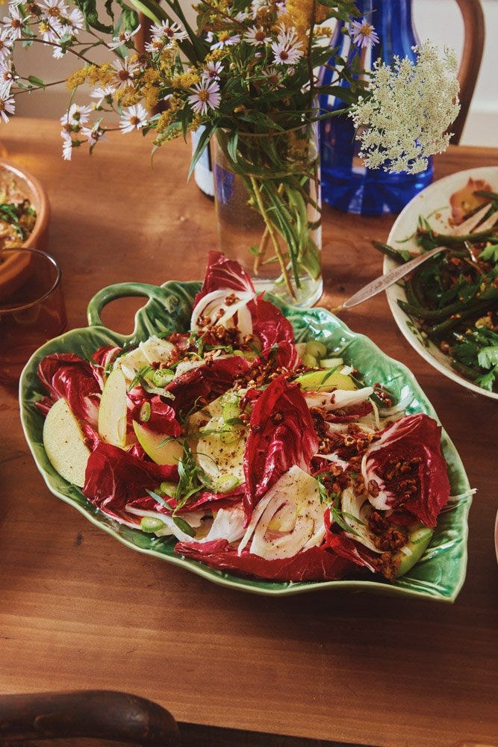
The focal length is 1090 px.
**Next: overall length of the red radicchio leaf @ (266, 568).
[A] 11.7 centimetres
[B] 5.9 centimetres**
[A]

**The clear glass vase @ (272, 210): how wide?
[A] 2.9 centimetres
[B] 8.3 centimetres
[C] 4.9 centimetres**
[B]

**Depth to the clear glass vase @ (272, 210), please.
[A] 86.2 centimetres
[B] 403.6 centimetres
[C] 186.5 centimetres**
[A]

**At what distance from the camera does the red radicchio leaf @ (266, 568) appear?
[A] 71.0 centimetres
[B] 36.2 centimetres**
[A]

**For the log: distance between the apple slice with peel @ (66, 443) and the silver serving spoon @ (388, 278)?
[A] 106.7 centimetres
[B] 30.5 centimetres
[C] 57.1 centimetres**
[B]

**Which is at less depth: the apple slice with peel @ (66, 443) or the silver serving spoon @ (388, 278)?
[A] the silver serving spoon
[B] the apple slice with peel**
[B]

